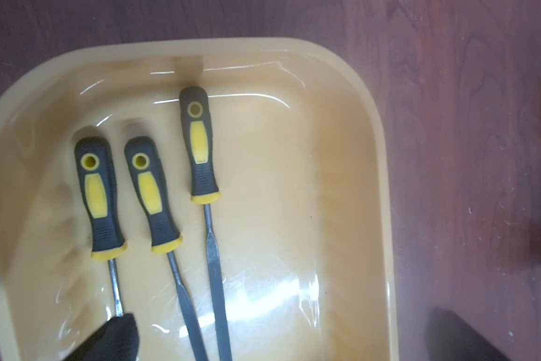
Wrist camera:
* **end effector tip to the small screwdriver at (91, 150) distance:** 5.1 inches
